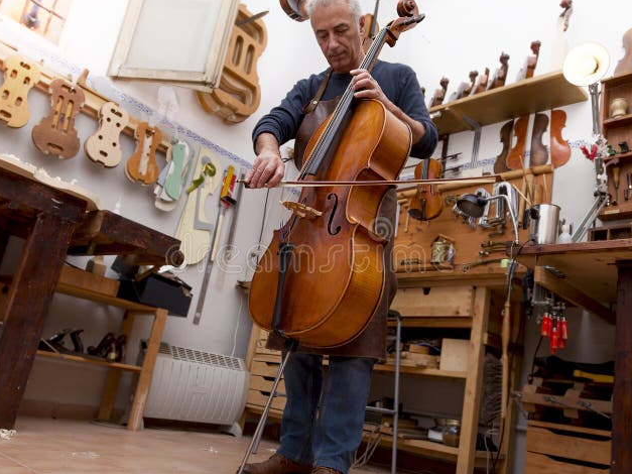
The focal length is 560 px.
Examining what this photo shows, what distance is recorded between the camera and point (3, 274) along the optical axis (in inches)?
106

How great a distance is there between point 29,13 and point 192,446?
8.33 feet

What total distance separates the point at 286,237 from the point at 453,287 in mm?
1333

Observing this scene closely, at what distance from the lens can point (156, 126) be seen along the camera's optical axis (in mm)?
3428

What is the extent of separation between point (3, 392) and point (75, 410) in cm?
122

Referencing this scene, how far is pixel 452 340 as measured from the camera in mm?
2623

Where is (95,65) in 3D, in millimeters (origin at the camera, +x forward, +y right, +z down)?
(3294, -1296, -1008)

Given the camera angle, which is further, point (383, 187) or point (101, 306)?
point (101, 306)

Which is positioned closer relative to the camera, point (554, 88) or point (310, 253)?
point (310, 253)

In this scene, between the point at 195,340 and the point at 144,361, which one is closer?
the point at 144,361

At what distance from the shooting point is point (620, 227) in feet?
8.22

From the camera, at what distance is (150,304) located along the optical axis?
2.93 metres

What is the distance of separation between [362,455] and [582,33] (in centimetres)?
284

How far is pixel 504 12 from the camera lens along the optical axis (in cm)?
399

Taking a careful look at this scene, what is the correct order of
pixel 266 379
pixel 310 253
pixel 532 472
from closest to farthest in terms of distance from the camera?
pixel 310 253 < pixel 532 472 < pixel 266 379

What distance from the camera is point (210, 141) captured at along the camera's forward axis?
383cm

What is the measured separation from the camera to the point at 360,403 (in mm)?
1590

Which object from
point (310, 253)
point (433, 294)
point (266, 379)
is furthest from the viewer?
point (266, 379)

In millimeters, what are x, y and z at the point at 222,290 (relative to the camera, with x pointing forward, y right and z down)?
(3786, -636, 367)

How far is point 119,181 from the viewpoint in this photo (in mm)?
3283

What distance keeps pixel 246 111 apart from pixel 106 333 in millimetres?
1758

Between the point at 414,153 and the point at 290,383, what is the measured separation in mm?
862

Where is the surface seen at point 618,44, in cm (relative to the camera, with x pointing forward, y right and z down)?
(328, 177, -112)
